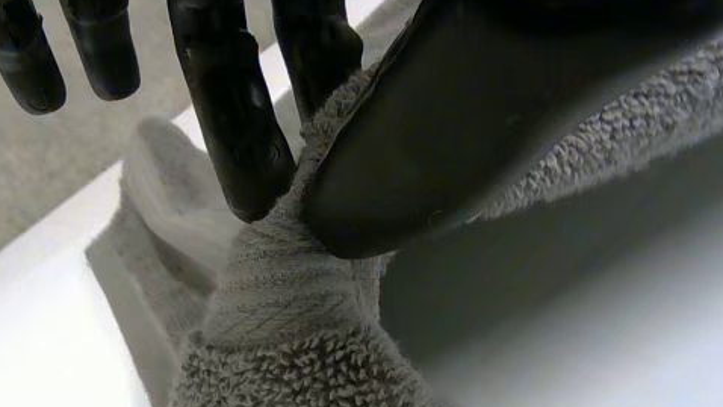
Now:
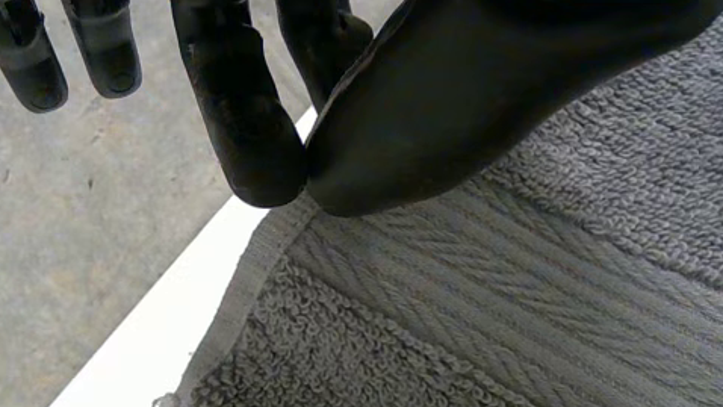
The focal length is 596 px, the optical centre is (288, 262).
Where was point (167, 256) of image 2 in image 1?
[112, 155]
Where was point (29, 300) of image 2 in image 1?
out of view
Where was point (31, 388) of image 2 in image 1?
out of view
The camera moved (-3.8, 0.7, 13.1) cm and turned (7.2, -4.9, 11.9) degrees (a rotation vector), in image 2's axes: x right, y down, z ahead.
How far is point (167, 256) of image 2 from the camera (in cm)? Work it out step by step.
Same point in image 1: (112, 155)
Lens distortion: small
Without the rotation = (112, 155) rotated by (-7.2, 4.9, -11.9) degrees = (158, 264)
Shift in x = 158 - 167 = -9 px, too small to triangulate
Estimated depth ≈ 53.6 cm
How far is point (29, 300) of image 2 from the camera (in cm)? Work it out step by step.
Same point in image 1: out of view, so can't triangulate
Estimated depth ≈ 49.1 cm
